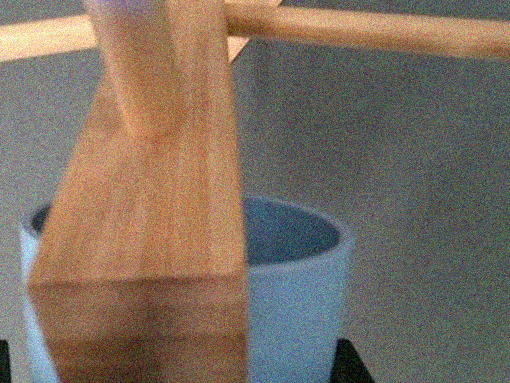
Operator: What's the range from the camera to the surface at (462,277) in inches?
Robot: Looks like 21.4 inches.
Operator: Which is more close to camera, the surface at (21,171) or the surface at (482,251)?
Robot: The surface at (21,171) is the nearer one.
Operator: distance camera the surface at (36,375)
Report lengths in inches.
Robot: About 4.0 inches.
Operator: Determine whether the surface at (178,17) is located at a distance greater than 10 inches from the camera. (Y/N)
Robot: N
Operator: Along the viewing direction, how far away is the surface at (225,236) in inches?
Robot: Estimated at 2.6 inches.
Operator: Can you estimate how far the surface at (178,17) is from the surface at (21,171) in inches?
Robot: Roughly 14.5 inches in a straight line.
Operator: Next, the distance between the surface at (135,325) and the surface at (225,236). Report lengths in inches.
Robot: Best guess: 0.6 inches.
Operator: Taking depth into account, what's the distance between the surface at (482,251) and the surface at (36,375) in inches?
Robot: Close to 19.5 inches.
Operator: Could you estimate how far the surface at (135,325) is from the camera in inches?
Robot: About 2.6 inches from the camera.
